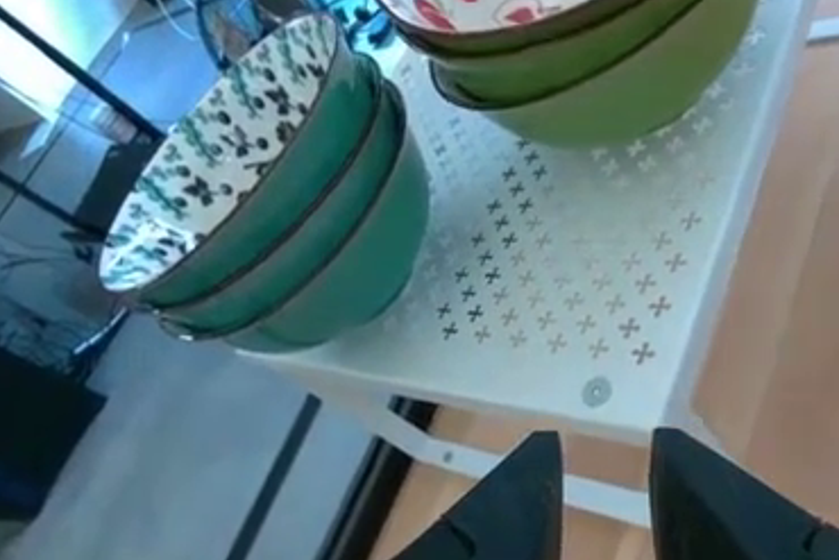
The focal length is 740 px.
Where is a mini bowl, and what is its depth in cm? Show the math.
Pixel: (298, 146)
Endpoints: (121, 293), (350, 50)
Apparent span = √((350 - 121)² + (293 - 50)²) = 334 px
Real span ≈ 10.6 cm
Distance = focal length × real span / apparent span = 740 × 10.6 / 334 = 23.5 cm
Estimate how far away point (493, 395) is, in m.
0.24
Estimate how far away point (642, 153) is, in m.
0.27
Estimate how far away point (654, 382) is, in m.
0.21
